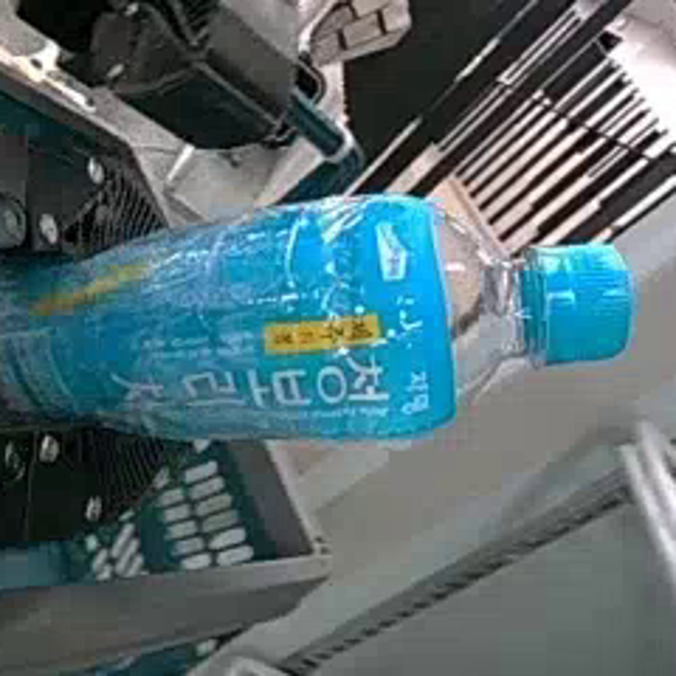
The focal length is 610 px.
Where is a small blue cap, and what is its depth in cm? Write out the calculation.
Pixel: (576, 280)
Endpoints: (575, 246), (582, 358)
Size in pixels = √((582 - 575)² + (358 - 246)²) = 112 px
True size ≈ 2.2 cm
Depth = focal length × true size / size in pixels = 610 × 2.2 / 112 = 12.0 cm
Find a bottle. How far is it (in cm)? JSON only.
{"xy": [311, 319], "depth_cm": 10.4}
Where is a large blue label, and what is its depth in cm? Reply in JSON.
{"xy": [257, 328], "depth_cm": 10.8}
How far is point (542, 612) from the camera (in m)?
0.358
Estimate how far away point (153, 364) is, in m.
0.120
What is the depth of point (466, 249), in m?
0.111
